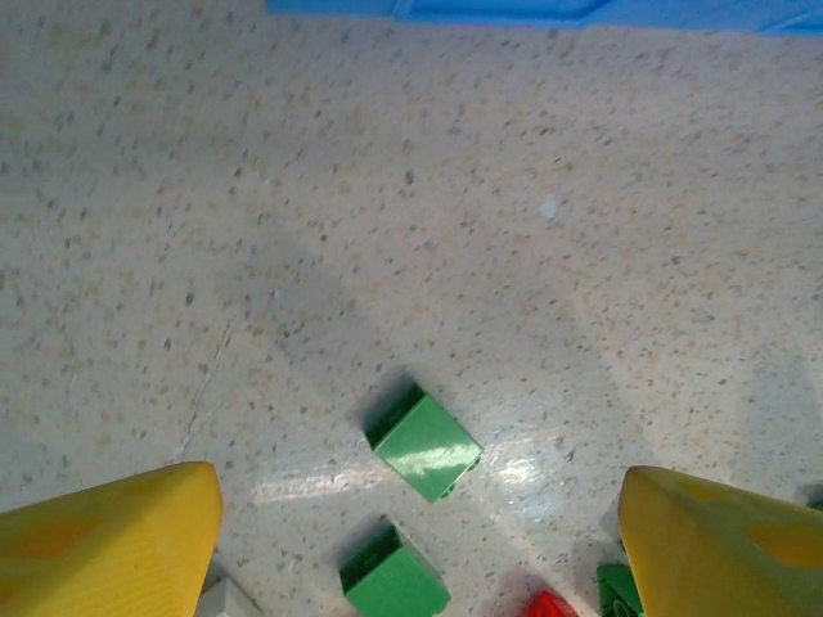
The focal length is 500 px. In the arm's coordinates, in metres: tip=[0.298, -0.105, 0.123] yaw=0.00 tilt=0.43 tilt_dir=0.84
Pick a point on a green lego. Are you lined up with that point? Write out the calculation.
Green lego: pixel (421, 442)
Where the gripper would land: (335, 351)
Error right in the picture ~ 0.032 m
Error up in the picture ~ -0.037 m
Picture right, in the arm's axes = (cos(yaw), sin(yaw)) = (cos(0.00), sin(0.00)) = (1.000, 0.000)
Picture up, in the arm's axes = (-sin(yaw), cos(yaw)) = (0.000, 1.000)
Move = error right * picture right + error up * picture up = 0.032 * (1.000, 0.000) + (-0.037) * (0.000, 1.000) = (0.032, -0.037) m
New position = tip + move = (0.298, -0.105) + (0.032, -0.037) = (0.330, -0.142) m
Distance to move = sqrt(0.032**2 + (-0.037)**2) = 0.049 m
Lined up (within 0.02 m)? 0.049 >= 0.02, so no
